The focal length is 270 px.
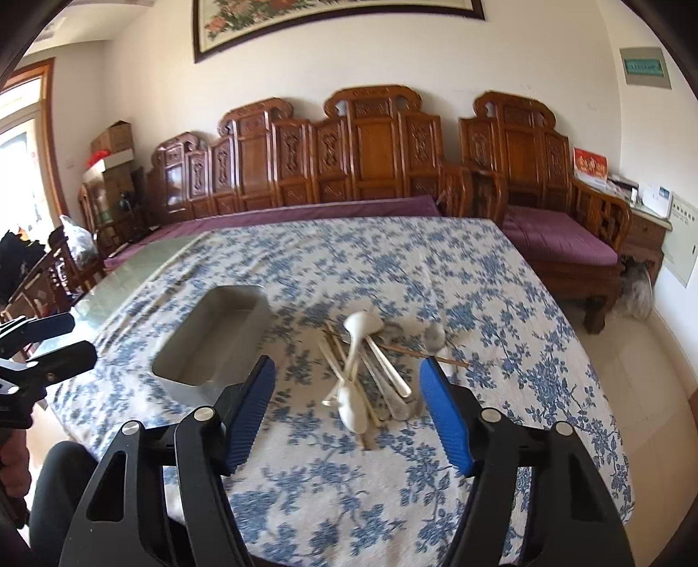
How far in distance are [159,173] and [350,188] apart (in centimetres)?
148.9

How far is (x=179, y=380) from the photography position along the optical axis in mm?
327

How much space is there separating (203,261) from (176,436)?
28.19 inches

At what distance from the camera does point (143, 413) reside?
0.274 metres

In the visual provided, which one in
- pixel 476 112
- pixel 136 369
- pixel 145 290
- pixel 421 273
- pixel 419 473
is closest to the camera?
pixel 419 473

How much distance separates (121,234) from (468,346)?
2.137 m

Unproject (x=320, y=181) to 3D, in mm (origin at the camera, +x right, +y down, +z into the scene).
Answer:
(-145, -617, 1372)

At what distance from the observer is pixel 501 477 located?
0.048 metres

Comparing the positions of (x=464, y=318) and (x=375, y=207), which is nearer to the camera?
(x=464, y=318)

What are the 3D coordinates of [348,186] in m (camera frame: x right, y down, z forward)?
(0.005, -0.574, 1.356)

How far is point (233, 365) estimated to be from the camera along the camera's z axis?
1.006 ft

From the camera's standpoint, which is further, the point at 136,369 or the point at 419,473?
the point at 136,369

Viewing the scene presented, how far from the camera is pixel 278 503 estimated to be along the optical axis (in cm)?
19.5

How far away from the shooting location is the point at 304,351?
368 mm

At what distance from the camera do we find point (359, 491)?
0.669 ft

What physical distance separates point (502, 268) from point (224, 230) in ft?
2.824

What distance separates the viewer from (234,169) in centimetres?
143.0
